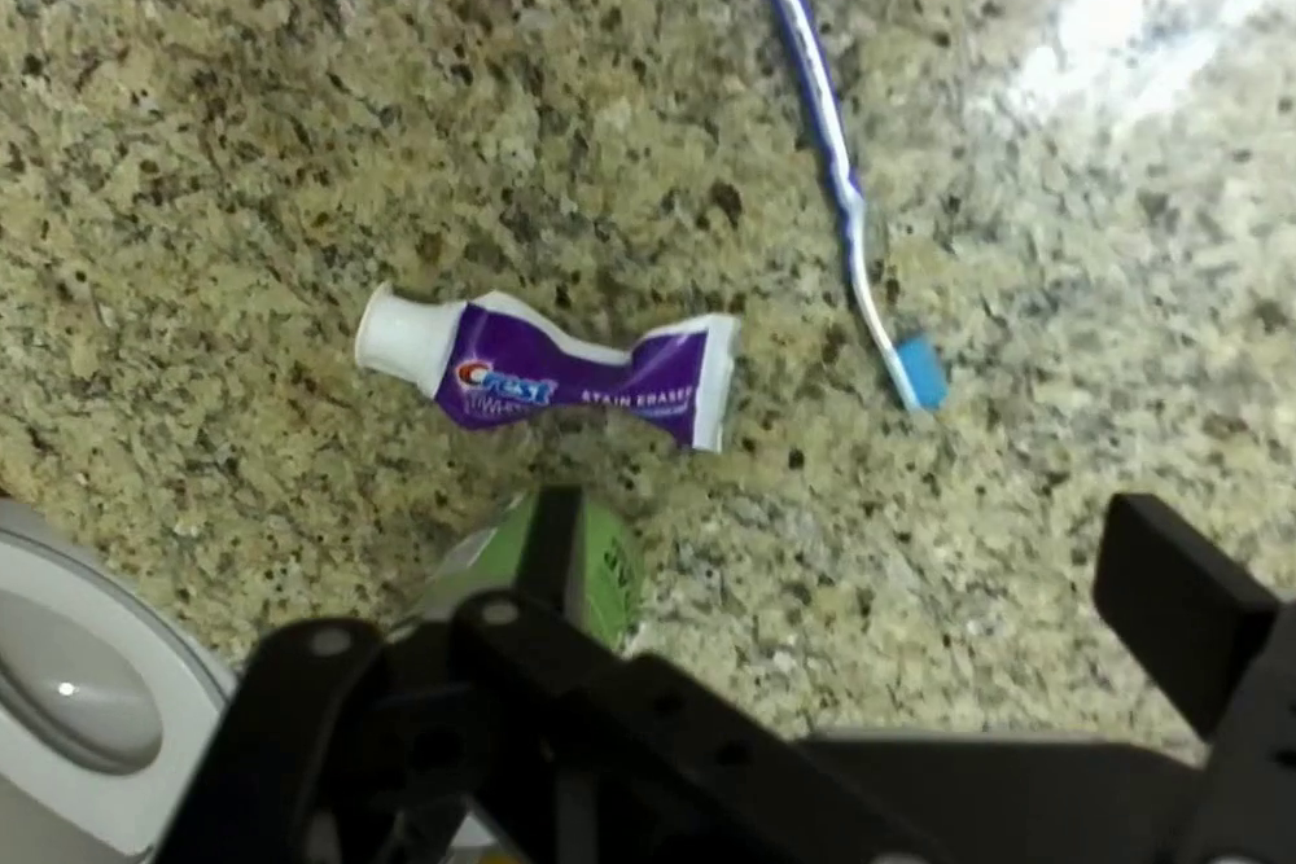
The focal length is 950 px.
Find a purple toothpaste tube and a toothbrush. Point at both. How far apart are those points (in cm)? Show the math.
Purple toothpaste tube: pixel (481, 350), depth ≈ 32.1 cm
Toothbrush: pixel (913, 360), depth ≈ 30.8 cm
Gap across the image ≈ 14.2 cm
Depth gap = 32.1 - 30.8 = 1.3 cm
Total distance = sqrt(gap across the image^2 + depth gap^2) = sqrt(14.2^2 + 1.3^2) = 14.3 cm
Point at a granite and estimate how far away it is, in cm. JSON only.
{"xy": [204, 134], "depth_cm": 33.7}
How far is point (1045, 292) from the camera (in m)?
0.301
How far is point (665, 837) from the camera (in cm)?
8.2
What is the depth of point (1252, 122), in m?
0.274
